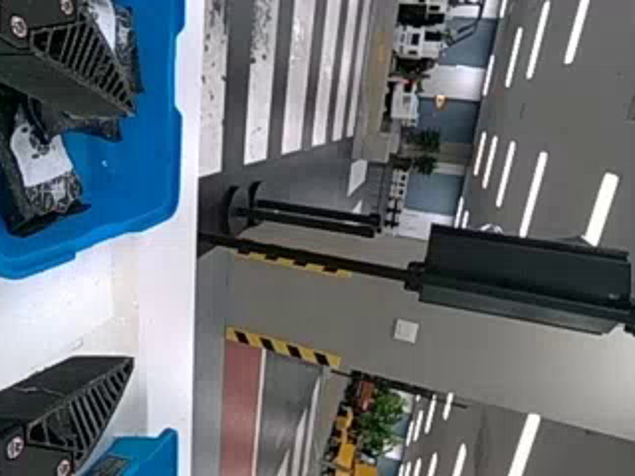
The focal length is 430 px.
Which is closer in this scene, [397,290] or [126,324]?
[126,324]

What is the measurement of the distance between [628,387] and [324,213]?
1900mm

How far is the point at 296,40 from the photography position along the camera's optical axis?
3.213 m

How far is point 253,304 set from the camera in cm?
279.8

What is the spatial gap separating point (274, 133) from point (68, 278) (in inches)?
111.13

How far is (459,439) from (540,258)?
6.552 metres

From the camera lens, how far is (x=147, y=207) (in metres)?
0.458

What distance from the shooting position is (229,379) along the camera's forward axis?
3.157 meters

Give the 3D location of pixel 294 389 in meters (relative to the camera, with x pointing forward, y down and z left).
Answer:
(5.332, 1.891, 0.294)

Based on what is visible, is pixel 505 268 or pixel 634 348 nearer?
pixel 505 268

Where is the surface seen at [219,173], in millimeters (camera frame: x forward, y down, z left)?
(2435, -371, 568)

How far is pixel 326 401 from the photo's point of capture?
8.294 metres

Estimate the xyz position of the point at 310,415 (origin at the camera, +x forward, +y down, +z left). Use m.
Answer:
(6.915, 2.865, 0.125)

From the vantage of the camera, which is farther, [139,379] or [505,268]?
[505,268]

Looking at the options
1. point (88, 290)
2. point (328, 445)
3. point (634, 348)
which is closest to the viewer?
point (88, 290)

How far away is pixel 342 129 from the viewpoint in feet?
17.997

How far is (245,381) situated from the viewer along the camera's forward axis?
11.583ft

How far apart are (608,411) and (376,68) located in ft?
19.005

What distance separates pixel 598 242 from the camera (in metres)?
3.897

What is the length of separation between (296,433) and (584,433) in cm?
368.7

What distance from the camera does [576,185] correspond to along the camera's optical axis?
469.8 cm

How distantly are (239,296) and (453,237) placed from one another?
1.543 m

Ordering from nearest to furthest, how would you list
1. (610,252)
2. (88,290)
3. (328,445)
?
1. (88,290)
2. (610,252)
3. (328,445)
